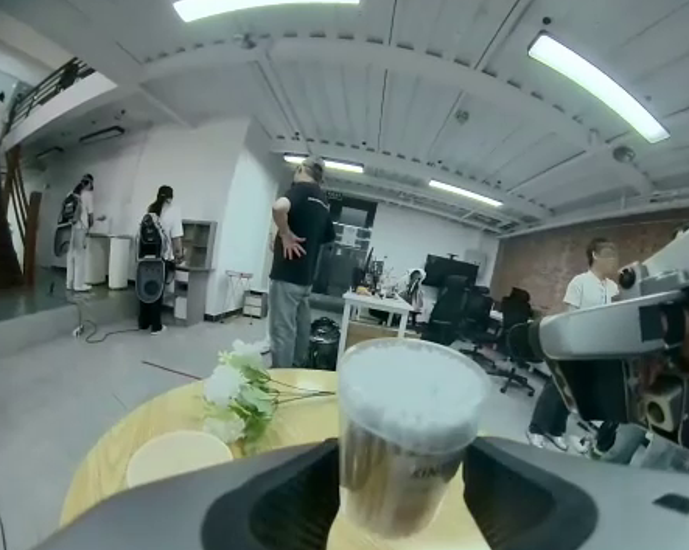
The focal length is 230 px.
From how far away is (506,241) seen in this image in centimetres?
454.8

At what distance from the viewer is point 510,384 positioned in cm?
225.2

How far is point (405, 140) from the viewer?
308.0cm

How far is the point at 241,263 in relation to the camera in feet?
11.652

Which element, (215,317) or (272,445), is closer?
(272,445)

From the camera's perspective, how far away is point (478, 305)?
321.1 cm

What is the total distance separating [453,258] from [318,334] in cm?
391.6

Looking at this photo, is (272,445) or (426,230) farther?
(426,230)

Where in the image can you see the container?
[408,429]

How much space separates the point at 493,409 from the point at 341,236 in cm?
457.8

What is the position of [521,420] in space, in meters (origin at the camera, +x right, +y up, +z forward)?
(1.602, -1.304, 1.478)

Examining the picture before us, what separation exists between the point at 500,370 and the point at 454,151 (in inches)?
121.46

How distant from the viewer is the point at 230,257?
10.797 feet

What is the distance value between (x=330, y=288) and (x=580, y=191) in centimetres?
508.1

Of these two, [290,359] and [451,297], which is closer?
[290,359]

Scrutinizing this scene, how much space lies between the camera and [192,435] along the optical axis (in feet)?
0.508

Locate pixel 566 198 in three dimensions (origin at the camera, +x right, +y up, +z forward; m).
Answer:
(3.324, 1.416, 2.668)

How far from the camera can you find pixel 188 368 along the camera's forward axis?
1715mm
